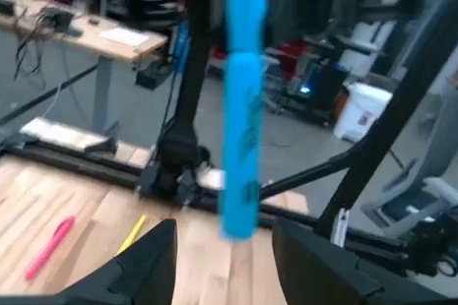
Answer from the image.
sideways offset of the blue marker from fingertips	0.9cm right.
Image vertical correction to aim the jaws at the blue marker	Up.
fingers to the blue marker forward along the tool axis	5.1cm.
